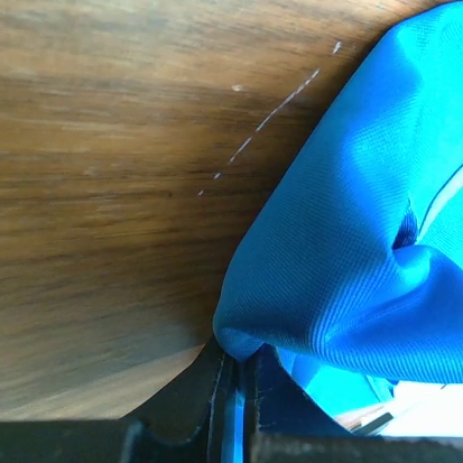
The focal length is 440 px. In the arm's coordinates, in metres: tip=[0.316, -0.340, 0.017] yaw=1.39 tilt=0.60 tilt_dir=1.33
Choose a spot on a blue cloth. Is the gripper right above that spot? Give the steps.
Blue cloth: pixel (459, 137)
Going straight down, the gripper lands at: (237, 327)
Gap right in the image ≈ 0.085 m
Gap up in the image ≈ 0.047 m
Image right, in the arm's axes = (cos(yaw), sin(yaw)) = (cos(1.39), sin(1.39)) = (0.180, 0.984)
Image up, in the arm's axes = (-sin(yaw), cos(yaw)) = (-0.984, 0.180)
Move = gap right × image right + gap up × image up = 0.085 × (0.180, 0.984) + 0.047 × (-0.984, 0.180) = (-0.031, 0.092) m
Target = tip + move = (0.316, -0.340) + (-0.031, 0.092) = (0.285, -0.248) m
Length of the move = √((-0.031)² + 0.092²) = 0.097 m
Lined up (within 0.02 m)? 0.097 ≥ 0.02, so no
